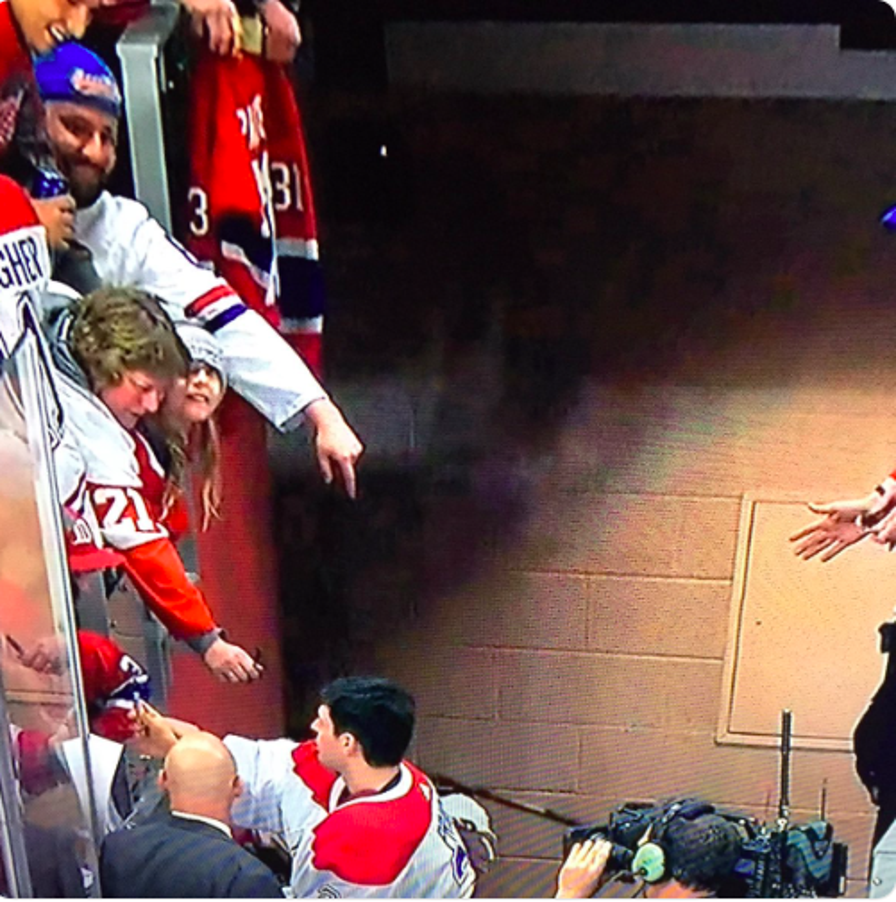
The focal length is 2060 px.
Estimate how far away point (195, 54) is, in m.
4.314
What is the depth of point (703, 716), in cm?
454.9
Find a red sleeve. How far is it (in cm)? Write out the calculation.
Position in the image: (169, 589)
Opposite edges: (138, 546), (201, 634)
Apparent span = √((201 - 138)² + (634 - 546)²) = 108 px
Actual span ≈ 23.6 cm
Depth = focal length · actual span / apparent span = 2060 · 23.6 / 108 = 450.1 cm
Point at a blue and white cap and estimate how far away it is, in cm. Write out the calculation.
Position in the image: (77, 77)
Opposite edges: (38, 58), (120, 101)
Apparent span = √((120 - 38)² + (101 - 58)²) = 93 px
Actual span ≈ 19.4 cm
Depth = focal length · actual span / apparent span = 2060 · 19.4 / 93 = 429.7 cm
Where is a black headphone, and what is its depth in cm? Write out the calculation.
Position in the image: (655, 843)
Opposite edges: (639, 876), (693, 799)
Apparent span = √((693 - 639)² + (876 - 799)²) = 94 px
Actual span ≈ 20.7 cm
Depth = focal length · actual span / apparent span = 2060 · 20.7 / 94 = 453.6 cm
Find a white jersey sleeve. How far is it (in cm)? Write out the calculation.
Position in the image: (197, 301)
Opposite edges: (90, 206), (308, 403)
Apparent span = √((308 - 90)² + (403 - 206)²) = 294 px
Actual span ≈ 63.2 cm
Depth = focal length · actual span / apparent span = 2060 · 63.2 / 294 = 442.8 cm
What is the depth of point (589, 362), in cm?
444.6
